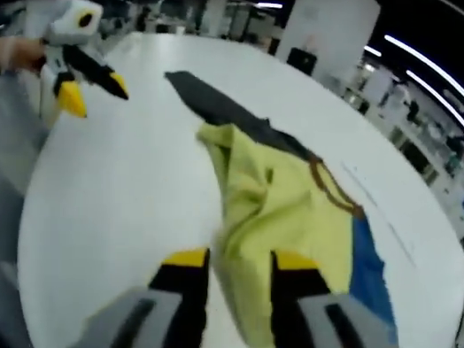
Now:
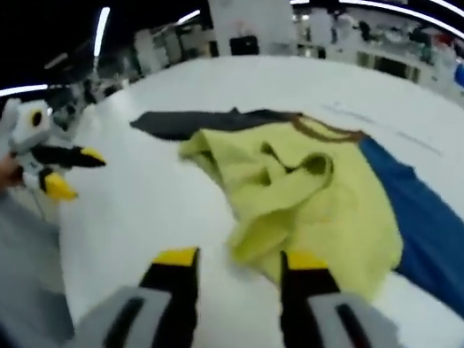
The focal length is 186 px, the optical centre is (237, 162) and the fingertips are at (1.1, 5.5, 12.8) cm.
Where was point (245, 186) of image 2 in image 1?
[243, 200]
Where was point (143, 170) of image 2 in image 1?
[156, 127]
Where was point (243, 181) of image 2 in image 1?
[244, 194]
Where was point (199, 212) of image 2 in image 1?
[190, 199]
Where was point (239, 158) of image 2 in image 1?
[251, 170]
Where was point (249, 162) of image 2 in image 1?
[256, 179]
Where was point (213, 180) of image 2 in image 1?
[217, 175]
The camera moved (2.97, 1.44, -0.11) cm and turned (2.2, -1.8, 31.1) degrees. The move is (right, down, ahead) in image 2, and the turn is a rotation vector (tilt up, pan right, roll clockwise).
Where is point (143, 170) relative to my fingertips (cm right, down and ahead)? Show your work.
Same point in image 1: (156, 127)
Lens distortion: too large to triangulate
Depth by eye ≈ 28.9 cm
Right of the camera ≈ -16.2 cm
Down from the camera ≈ 1.4 cm
Offset = (right, down, depth) - fingertips = (-16.2, 1.4, 28.9) - (1.1, 5.5, 12.8) = (-17.3, -4.1, 16.1) cm
Between the fingers? no
